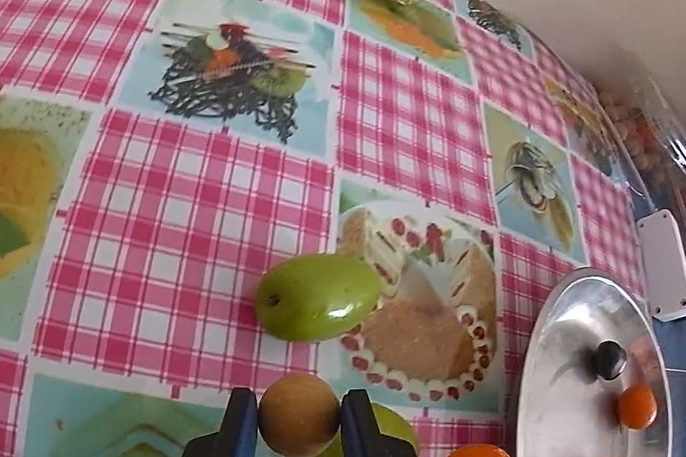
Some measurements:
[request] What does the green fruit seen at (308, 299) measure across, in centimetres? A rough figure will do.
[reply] 4 cm
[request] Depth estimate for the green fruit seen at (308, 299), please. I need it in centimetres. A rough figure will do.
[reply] 17 cm
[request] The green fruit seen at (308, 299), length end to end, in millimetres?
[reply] 53 mm
